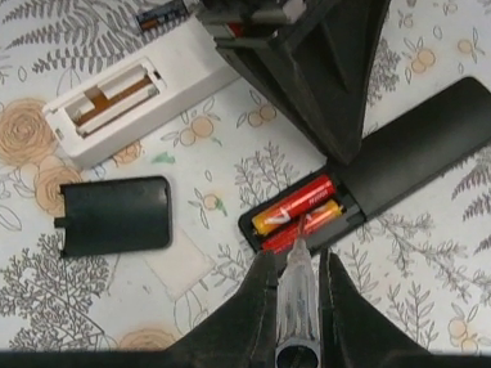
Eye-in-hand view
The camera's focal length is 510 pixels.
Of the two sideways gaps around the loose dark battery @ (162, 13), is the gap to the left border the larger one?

no

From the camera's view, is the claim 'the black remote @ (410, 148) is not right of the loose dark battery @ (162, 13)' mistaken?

yes

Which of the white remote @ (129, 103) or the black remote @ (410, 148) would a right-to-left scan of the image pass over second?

the white remote

